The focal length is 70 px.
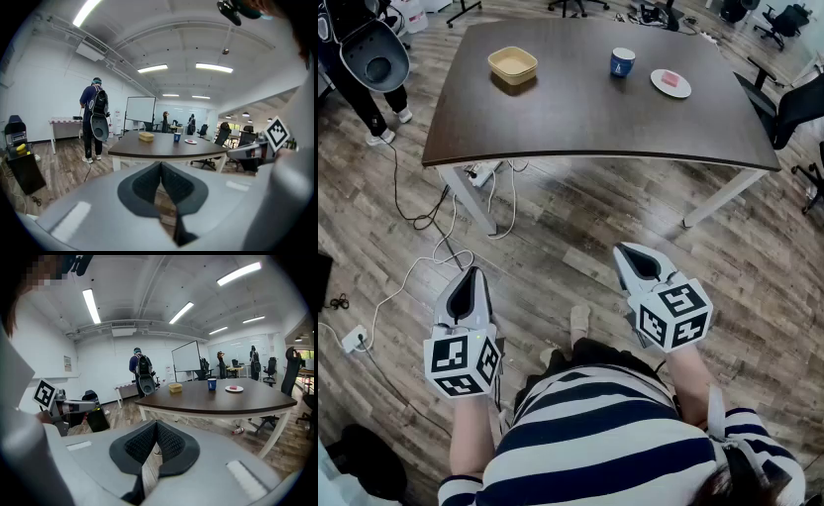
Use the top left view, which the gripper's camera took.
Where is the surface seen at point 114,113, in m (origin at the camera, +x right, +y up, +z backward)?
(-2.158, 0.602, -3.312)

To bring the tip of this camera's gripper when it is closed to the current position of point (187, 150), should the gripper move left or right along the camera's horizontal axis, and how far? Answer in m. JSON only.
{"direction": "right", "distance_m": 0.248}

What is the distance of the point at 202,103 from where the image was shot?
560.9cm

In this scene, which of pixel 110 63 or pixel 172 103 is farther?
pixel 172 103

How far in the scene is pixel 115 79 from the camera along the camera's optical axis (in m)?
2.979

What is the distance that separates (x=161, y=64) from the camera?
216.2 centimetres

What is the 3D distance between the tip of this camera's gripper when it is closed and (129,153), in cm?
38.9

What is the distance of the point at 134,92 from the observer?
14.706 ft

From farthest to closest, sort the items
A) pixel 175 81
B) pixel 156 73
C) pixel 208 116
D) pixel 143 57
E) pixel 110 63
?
pixel 208 116, pixel 175 81, pixel 156 73, pixel 143 57, pixel 110 63

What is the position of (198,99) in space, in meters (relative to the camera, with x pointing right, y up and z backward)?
(3.401, 2.215, -5.681)

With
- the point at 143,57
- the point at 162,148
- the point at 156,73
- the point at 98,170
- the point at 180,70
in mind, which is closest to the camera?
the point at 162,148

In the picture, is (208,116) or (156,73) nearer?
(156,73)

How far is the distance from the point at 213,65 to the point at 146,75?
3950 mm

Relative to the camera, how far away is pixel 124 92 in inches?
146.53

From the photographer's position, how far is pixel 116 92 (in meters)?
3.225

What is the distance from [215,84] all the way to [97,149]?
681.8cm

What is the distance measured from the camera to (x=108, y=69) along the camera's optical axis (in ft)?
8.129

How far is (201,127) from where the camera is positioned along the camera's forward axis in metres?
5.042

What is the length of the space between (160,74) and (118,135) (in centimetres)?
422.8

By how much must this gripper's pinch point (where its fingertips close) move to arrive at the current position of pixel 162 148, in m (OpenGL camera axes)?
(0.027, -0.138, -0.487)

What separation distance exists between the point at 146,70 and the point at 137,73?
1.895m

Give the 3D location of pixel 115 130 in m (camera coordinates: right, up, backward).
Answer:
(-2.069, -0.263, -3.279)

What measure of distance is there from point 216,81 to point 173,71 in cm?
292.4

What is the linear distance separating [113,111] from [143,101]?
1.801 meters

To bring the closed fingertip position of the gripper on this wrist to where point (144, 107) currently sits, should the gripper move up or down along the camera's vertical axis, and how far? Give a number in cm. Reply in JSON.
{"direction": "up", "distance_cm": 69.9}

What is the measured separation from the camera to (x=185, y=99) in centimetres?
596.1

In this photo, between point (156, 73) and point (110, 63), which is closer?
point (110, 63)
